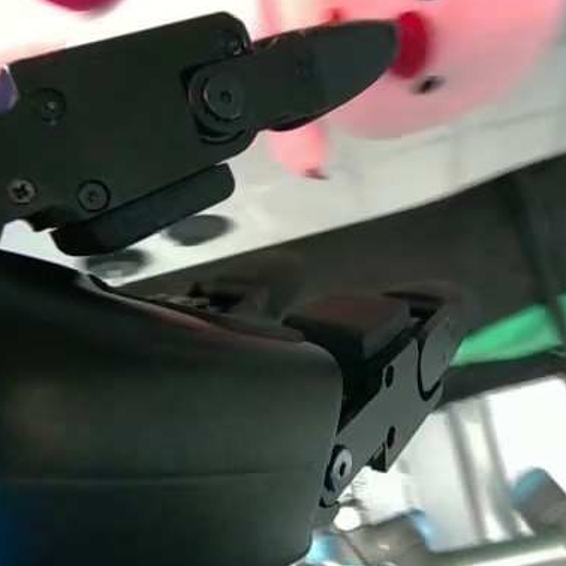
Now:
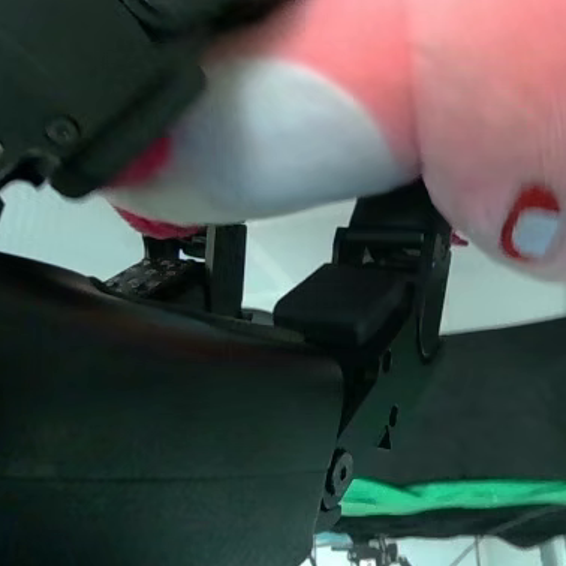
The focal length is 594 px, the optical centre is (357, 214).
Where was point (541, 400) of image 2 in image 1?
[438, 275]
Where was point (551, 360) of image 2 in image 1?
[443, 242]
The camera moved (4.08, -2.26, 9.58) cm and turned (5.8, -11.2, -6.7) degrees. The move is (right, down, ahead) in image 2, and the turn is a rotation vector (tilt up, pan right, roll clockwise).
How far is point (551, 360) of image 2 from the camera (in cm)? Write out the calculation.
In image 1: (443, 242)
Lens distortion: small
Corrected for the turn = (443, 242) rotated by (-5.8, 11.2, 6.7) degrees = (560, 323)
Disparity in y = 323 - 360 = -37 px
Pixels from centre = 323 - 214 = 109 px
Depth = (focal length * move down - pixels from centre * move ahead) / disparity = (594 * (-2.26) - 109 * 9.58) / (-37) = (-1342.44 - 1044.22) / (-37) = -2386.66 / (-37) = 64.5 cm
